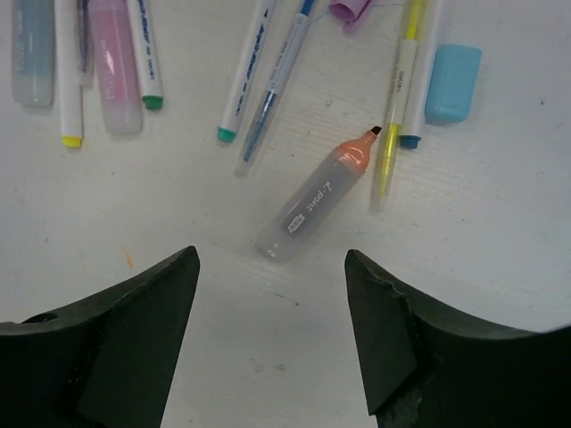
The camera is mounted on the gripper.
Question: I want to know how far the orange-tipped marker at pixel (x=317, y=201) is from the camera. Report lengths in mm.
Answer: 215 mm

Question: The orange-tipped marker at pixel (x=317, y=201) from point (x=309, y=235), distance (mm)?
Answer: 25 mm

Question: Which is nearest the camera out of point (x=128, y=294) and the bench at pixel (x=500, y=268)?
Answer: point (x=128, y=294)

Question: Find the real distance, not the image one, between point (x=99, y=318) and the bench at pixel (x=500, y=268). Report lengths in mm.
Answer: 228 mm

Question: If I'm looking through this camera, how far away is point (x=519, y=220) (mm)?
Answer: 215 mm

